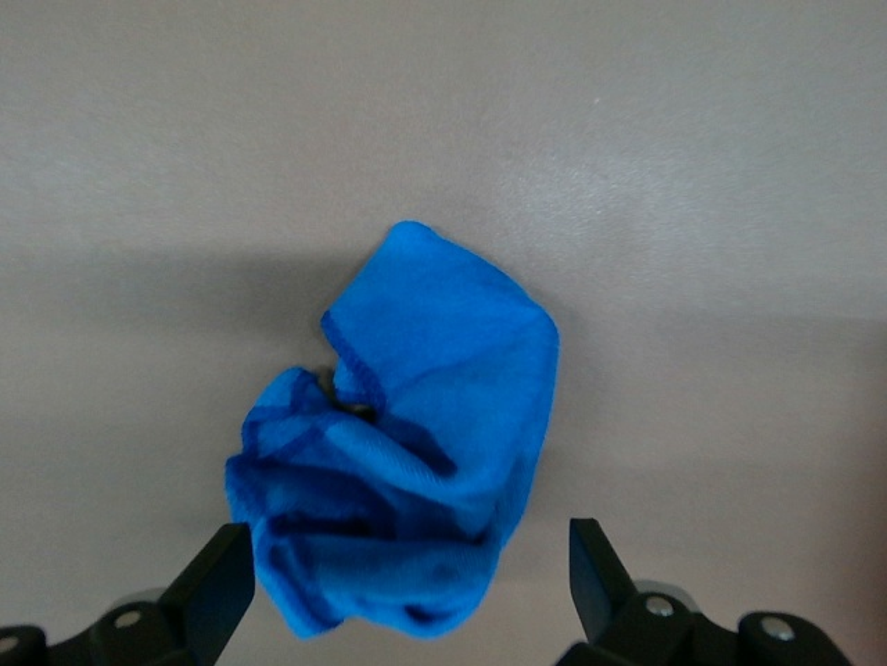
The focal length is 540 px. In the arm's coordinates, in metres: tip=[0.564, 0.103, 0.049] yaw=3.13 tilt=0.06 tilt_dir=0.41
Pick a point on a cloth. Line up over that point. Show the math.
Cloth: pixel (417, 459)
Spot straight below the gripper: (412, 524)
Offset right in the picture ≈ 0.001 m
Offset up in the picture ≈ 0.018 m
Picture right, in the arm's axes = (cos(yaw), sin(yaw)) = (cos(3.13), sin(3.13)) = (-1.000, 0.012)
Picture up, in the arm's axes = (-sin(yaw), cos(yaw)) = (-0.012, -1.000)
Move = offset right × picture right + offset up × picture up = 0.001 × (-1.000, 0.012) + 0.018 × (-0.012, -1.000) = (-0.001, -0.018) m
Target = tip + move = (0.564, 0.103) + (-0.001, -0.018) = (0.563, 0.085) m
Length of the move = √((-0.001)² + (-0.018)²) = 0.018 m
Lined up already (within 0.02 m)? 0.018 < 0.02, so yes
